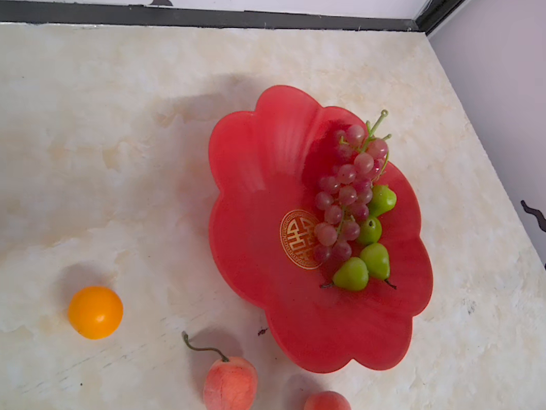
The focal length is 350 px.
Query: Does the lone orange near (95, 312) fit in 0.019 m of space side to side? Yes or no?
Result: No.
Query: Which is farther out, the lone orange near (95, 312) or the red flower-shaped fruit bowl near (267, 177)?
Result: The red flower-shaped fruit bowl.
